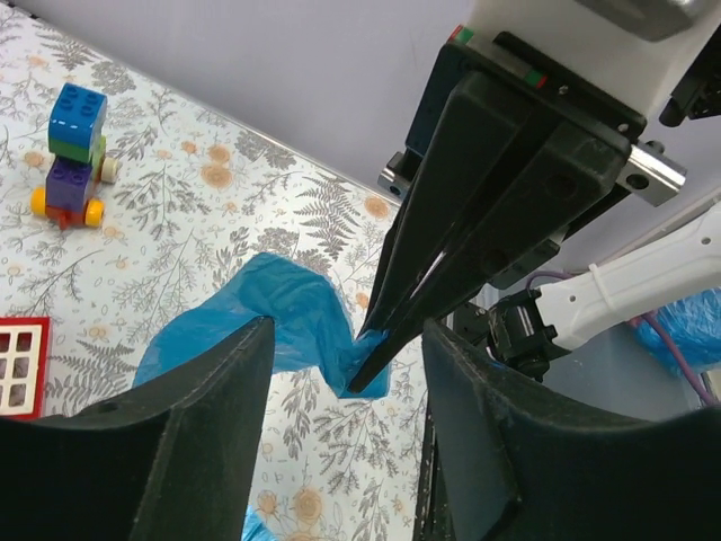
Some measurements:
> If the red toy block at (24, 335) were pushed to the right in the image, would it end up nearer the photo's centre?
Yes
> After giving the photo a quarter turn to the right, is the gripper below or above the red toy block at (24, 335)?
Below
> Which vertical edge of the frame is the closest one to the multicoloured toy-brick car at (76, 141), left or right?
Left
